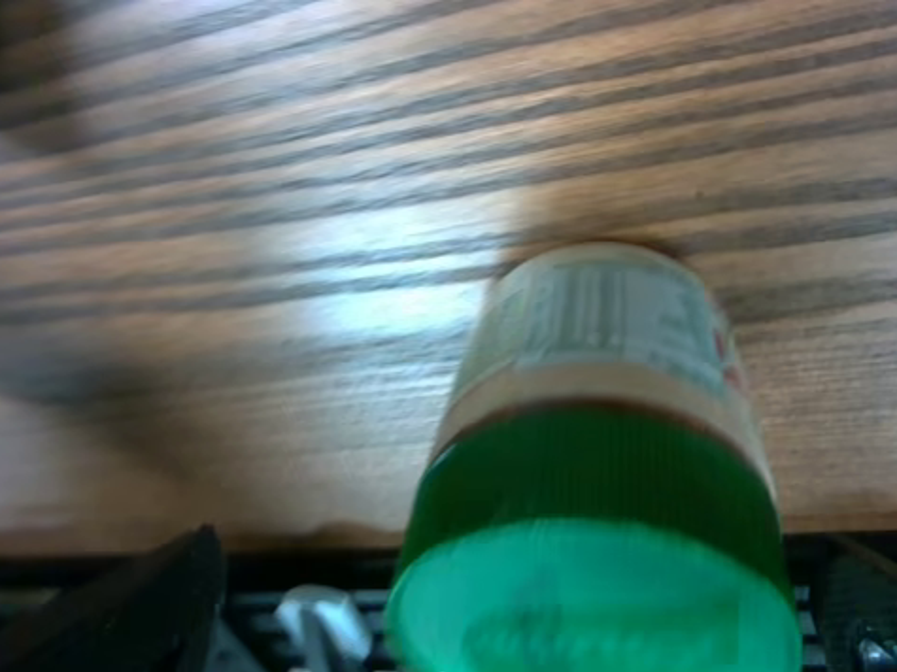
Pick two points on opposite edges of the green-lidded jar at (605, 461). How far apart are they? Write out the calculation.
True size ≈ 5.7 cm
Endpoints: (433, 461), (765, 461)
Size in pixels = 765 - 433 = 332 px
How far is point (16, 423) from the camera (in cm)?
21.9
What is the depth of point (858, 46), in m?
0.116
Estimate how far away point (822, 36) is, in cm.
11.6
